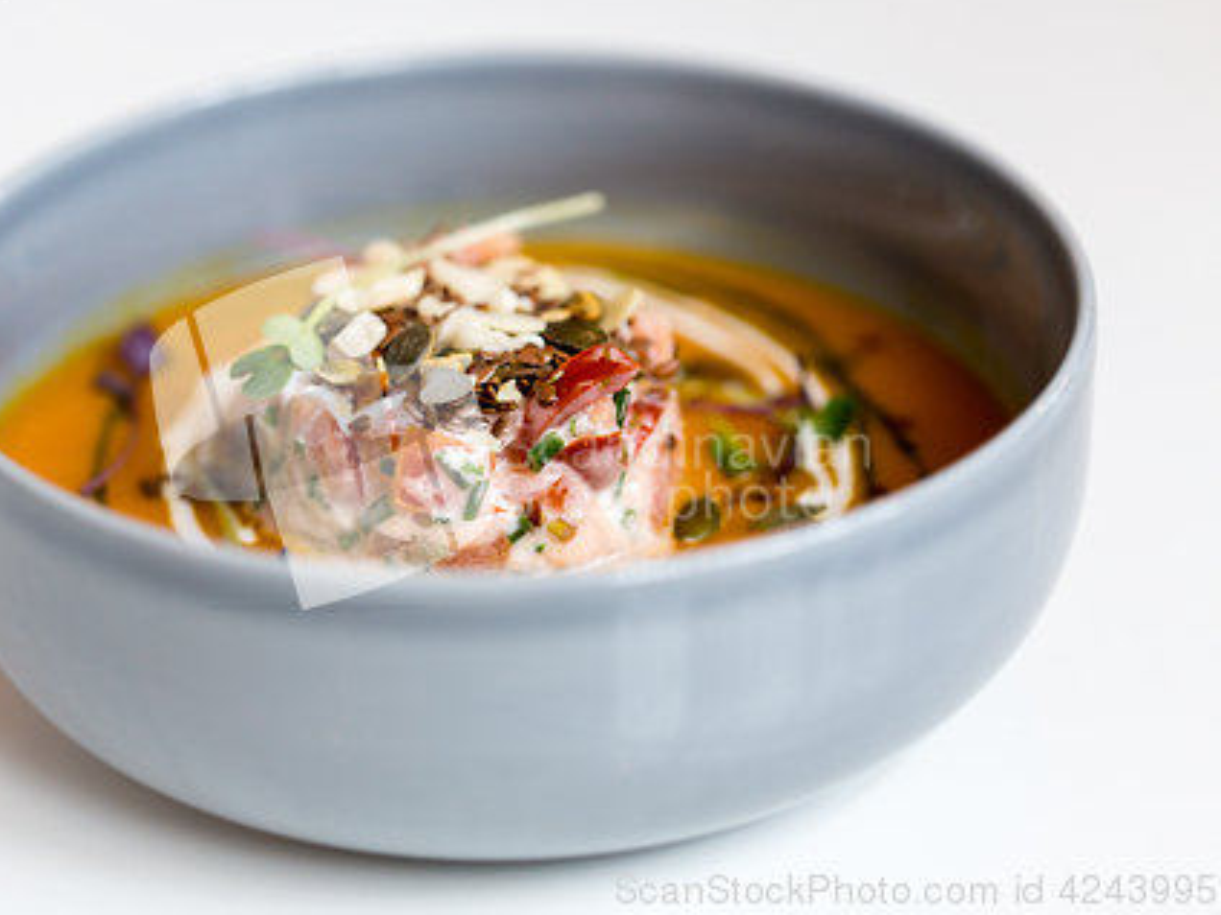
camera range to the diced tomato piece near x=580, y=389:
41.0 centimetres
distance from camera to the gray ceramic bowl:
34.0 centimetres
